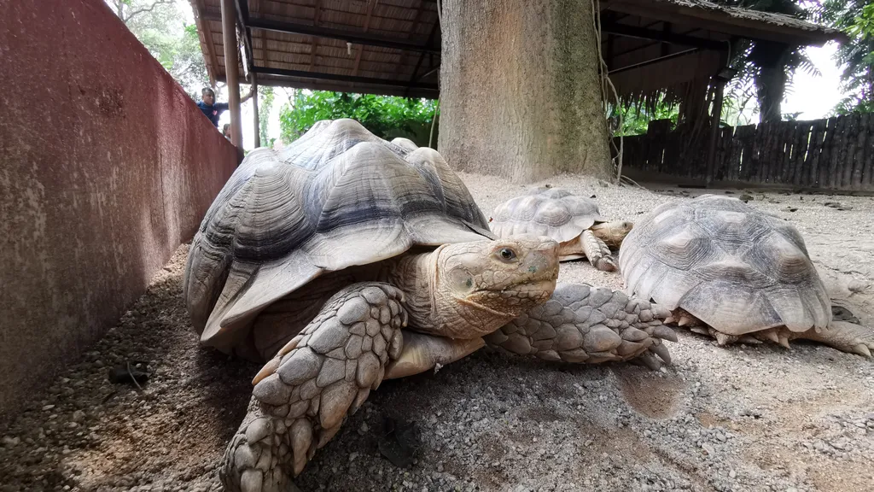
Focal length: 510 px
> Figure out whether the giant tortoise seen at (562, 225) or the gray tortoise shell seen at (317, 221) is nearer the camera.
gray tortoise shell
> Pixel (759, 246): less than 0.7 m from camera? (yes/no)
No
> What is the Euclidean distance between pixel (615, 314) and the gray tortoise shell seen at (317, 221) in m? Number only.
0.569
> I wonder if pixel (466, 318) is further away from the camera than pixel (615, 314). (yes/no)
No
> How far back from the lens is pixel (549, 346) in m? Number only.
0.912
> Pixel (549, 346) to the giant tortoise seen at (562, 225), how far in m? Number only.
0.945
